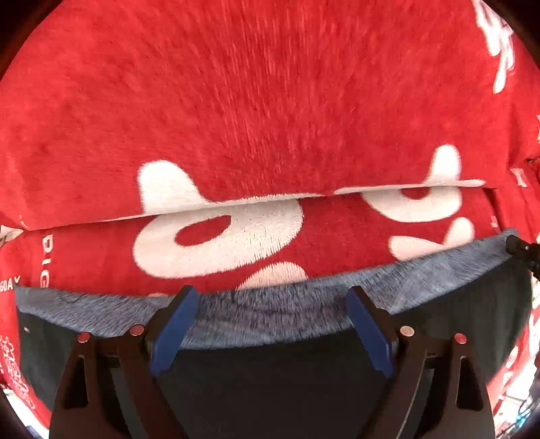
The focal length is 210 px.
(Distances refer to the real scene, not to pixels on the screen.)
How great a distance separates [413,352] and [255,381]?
11.3cm

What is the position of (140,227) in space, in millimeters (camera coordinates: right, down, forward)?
(-102, -2, 139)

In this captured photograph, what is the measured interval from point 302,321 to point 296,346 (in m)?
0.019

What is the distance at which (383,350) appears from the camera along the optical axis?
0.223 feet

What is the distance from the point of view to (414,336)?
6.6 centimetres

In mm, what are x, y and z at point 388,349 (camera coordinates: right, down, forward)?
(48, 49, 66)

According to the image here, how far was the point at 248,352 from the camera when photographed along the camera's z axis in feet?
0.430

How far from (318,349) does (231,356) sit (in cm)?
6.3

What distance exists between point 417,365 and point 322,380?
95mm

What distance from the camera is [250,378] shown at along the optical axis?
0.124m

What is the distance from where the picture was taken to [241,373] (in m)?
0.126

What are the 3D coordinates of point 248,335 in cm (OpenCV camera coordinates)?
(-1.6, 7.5, 13.3)

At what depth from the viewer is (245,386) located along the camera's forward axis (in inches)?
4.77

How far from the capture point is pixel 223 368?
0.126 metres

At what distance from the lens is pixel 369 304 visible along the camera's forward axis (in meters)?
0.097

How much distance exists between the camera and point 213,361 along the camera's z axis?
12.8cm
